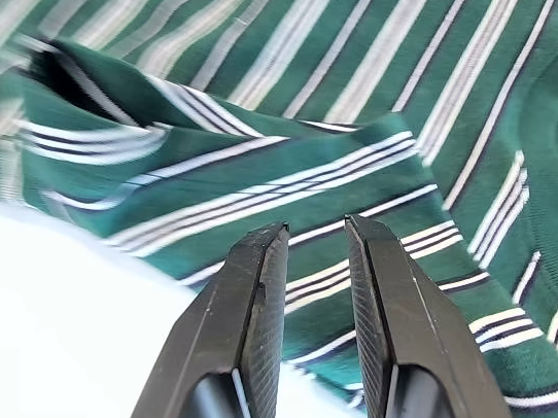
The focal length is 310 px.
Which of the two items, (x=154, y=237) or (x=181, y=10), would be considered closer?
(x=154, y=237)

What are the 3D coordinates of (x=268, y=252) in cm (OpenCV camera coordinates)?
(-0.3, 1.1, 7.6)

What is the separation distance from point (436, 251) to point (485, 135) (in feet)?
0.255

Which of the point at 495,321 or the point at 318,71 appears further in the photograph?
the point at 318,71

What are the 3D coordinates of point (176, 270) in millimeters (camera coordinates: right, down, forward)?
(-46, 28, 141)

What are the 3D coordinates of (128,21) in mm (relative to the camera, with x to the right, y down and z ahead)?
(-89, -111, 192)

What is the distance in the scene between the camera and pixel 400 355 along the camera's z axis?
0.052 metres

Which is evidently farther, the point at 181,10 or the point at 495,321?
the point at 181,10

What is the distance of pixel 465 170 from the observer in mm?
164

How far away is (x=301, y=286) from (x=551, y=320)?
121mm

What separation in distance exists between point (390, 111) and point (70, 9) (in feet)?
0.651

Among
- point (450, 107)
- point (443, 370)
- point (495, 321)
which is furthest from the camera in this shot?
point (450, 107)

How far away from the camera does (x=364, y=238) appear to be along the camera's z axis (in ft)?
0.250

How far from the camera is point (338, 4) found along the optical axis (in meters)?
0.194

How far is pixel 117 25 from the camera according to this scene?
191 mm

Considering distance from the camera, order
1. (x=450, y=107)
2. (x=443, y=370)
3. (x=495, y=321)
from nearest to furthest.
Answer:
(x=443, y=370) < (x=495, y=321) < (x=450, y=107)

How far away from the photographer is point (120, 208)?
0.143 meters

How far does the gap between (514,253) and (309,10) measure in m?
0.179

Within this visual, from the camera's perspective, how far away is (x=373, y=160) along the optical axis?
151 millimetres

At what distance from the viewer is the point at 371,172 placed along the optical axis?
151 millimetres

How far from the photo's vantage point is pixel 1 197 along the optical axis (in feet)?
0.520

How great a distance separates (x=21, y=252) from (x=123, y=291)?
53mm

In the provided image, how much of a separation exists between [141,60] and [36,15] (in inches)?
2.94
